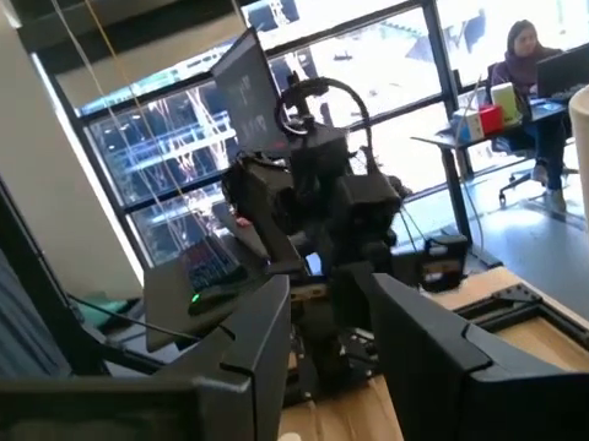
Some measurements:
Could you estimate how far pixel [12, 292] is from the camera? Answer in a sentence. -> The distance from the camera to pixel [12, 292] is 2.71 meters.
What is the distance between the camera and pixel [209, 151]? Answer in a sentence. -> The range from the camera to pixel [209, 151] is 3.57 meters.
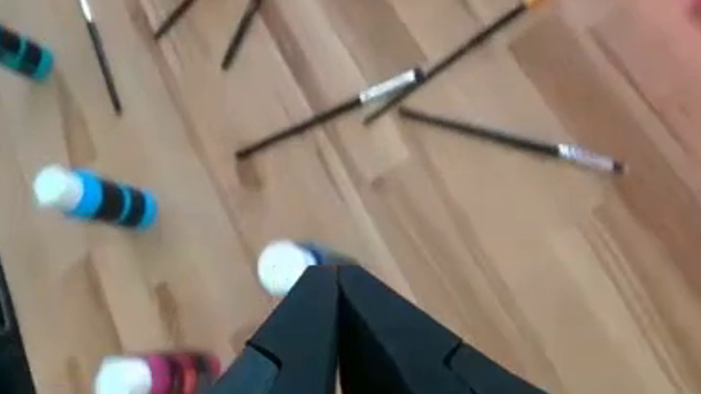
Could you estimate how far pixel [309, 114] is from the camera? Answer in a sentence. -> The distance from the camera to pixel [309, 114] is 0.45 meters.
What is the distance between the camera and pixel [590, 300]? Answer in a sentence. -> The range from the camera to pixel [590, 300] is 0.37 meters.
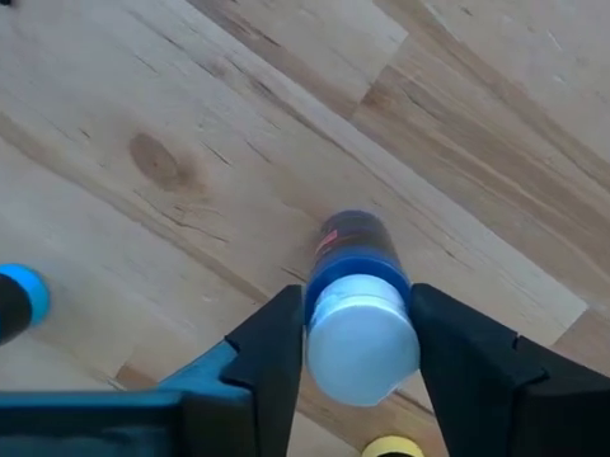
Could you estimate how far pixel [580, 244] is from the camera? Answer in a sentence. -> The distance from the camera to pixel [580, 244] is 0.18 meters.
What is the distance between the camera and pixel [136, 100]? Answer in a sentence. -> The range from the camera to pixel [136, 100] is 0.19 meters.
